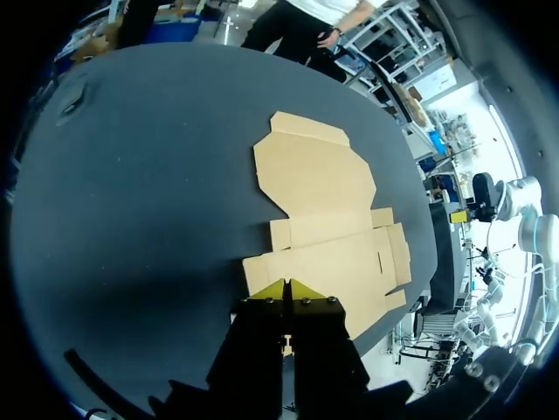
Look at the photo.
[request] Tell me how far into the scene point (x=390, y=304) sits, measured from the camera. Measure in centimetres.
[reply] About 30.9 cm from the camera.
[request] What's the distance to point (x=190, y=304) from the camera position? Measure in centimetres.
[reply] Looks like 16.1 cm.
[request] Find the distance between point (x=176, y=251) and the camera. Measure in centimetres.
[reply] 16.8 cm from the camera.
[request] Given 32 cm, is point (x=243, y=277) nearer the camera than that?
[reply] yep
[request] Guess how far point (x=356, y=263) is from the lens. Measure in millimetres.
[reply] The depth is 292 mm.
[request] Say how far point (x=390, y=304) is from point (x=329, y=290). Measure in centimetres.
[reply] I get 18.0 cm.
